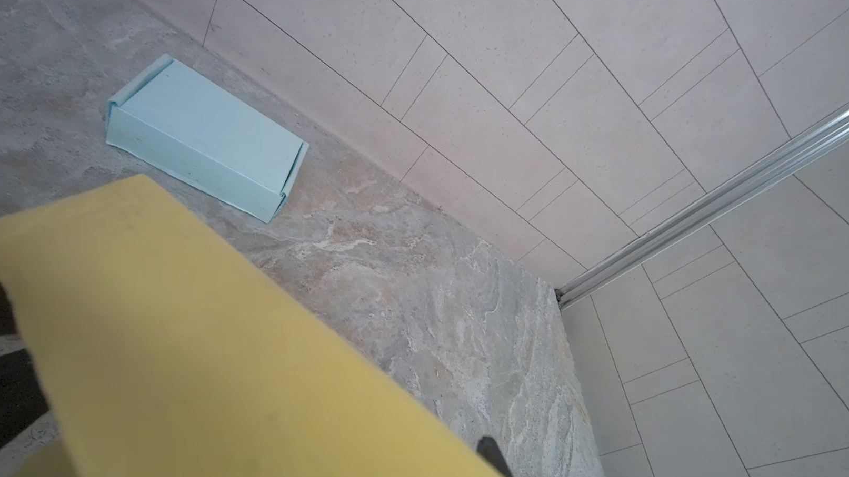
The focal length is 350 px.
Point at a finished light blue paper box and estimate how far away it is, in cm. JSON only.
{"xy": [179, 121], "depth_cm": 33.5}
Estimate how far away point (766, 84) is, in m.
0.54
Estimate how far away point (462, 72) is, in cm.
52.9
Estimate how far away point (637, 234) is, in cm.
73.5
